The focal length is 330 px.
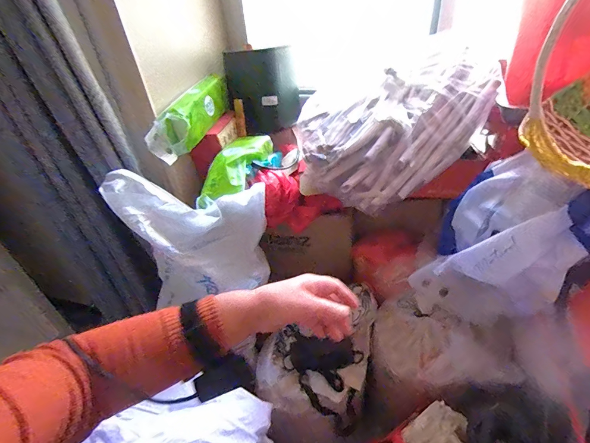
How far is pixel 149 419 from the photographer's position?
712 mm

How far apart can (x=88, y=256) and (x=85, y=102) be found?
27.45 inches

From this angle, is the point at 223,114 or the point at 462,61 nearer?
the point at 462,61

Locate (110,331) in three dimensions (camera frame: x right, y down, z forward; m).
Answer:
(-0.206, 0.123, 0.372)

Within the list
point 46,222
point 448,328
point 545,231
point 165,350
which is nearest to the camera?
point 165,350

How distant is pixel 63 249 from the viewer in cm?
122.2

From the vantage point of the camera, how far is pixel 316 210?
37.65 inches

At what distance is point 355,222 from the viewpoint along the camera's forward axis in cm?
104.7

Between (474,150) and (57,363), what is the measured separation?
3.325ft

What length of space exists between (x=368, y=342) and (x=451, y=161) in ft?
1.784

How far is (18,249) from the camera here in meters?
1.223

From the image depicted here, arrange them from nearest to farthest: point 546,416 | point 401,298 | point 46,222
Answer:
point 546,416 → point 401,298 → point 46,222

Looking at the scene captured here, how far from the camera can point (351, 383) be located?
0.911m

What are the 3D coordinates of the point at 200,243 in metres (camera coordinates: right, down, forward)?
(-0.251, 0.058, 0.888)

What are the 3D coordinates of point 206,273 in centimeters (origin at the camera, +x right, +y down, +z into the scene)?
(-23.0, 13.5, 86.7)

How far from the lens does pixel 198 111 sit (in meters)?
0.932

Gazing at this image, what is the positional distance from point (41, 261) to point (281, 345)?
3.229 feet

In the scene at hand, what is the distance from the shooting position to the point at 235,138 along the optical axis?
1064mm

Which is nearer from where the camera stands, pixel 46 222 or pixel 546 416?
pixel 546 416

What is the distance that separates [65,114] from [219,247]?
1.601ft

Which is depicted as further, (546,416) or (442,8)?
(442,8)

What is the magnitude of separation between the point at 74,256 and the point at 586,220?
4.939 ft

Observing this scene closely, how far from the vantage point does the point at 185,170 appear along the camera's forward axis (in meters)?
0.959
